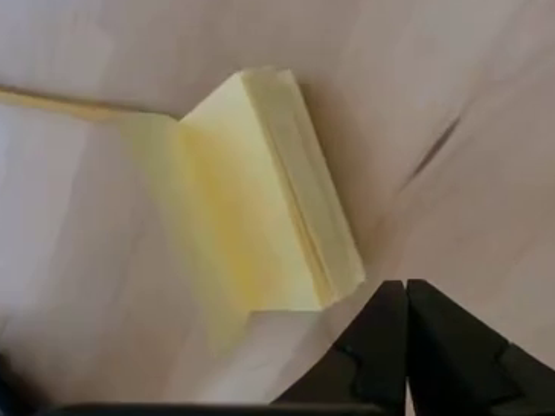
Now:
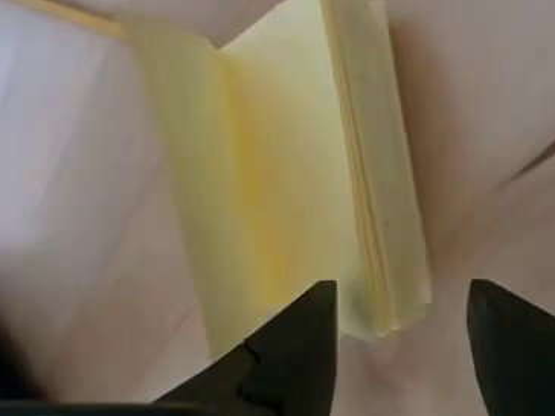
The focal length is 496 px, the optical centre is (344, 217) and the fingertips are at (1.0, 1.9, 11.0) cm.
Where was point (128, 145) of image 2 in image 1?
[119, 206]
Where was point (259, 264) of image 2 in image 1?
[236, 278]
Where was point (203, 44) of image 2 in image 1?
[168, 121]
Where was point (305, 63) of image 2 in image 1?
[243, 125]
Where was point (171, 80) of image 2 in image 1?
[149, 151]
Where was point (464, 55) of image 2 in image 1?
[358, 98]
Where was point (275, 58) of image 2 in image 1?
[220, 122]
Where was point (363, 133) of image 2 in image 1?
[291, 168]
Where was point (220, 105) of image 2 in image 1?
[188, 164]
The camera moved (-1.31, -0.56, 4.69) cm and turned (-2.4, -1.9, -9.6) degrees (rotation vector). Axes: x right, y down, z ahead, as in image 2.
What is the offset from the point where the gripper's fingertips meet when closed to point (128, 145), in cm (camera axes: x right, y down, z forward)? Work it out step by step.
Same point in image 1: (119, 206)
Lens distortion: small, but the point shifts too little to triangulate reliably
Depth by eye: about 19.7 cm
Right of the camera = (x - centre x) * depth / focal length = (128 - 344) * 19.7 / 496 = -8.6 cm
Down from the camera = (y - centre y) * depth / focal length = (145 - 217) * 19.7 / 496 = -2.9 cm
From the fingertips = (right, down, depth) - fingertips = (-8.6, -2.9, 19.7) - (1.0, 1.9, 11.0) = (-9.6, -4.8, 8.7) cm
Would the fingertips close on that exact spot? no
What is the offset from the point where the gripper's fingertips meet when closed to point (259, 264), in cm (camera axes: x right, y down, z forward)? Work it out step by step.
Same point in image 1: (236, 278)
Lens distortion: small
With the camera's turn undone = (236, 278) rotated by (2.4, 1.9, 9.6) degrees = (247, 239)
Disparity in y = 239 - 264 = -25 px
Pixels from centre = 239 - 217 = 22 px
Depth = (focal length * move down - pixels from centre * move ahead) / disparity = (496 * (-0.56) - 22 * 4.69) / (-25) = (-277.76 - 103.18) / (-25) = -380.94 / (-25) = 15.2 cm
Right of the camera = (x - centre x) * depth / focal length = (259 - 344) * 15.2 / 496 = -2.6 cm
Down from the camera = (y - centre y) * depth / focal length = (264 - 217) * 15.2 / 496 = 1.4 cm
From the fingertips = (right, down, depth) - fingertips = (-2.6, 1.4, 15.2) - (1.0, 1.9, 11.0) = (-3.6, -0.5, 4.2) cm
Would the fingertips close on that exact spot? no
